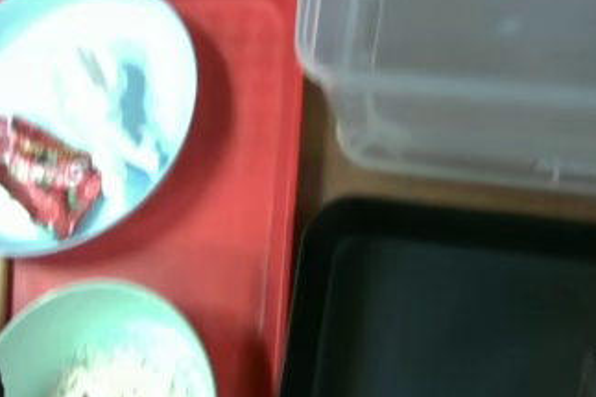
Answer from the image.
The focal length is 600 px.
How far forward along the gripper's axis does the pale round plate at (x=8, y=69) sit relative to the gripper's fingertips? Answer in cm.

Roughly 30.6 centimetres.

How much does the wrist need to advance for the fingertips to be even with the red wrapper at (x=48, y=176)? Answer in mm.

About 238 millimetres, forward only.

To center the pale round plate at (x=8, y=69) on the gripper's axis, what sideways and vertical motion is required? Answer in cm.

It's 18.5 centimetres left and 3.9 centimetres down.

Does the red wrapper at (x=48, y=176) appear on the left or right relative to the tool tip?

left

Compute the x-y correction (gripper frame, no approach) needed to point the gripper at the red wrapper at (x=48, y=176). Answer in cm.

It's 14.0 centimetres left and 8.3 centimetres down.

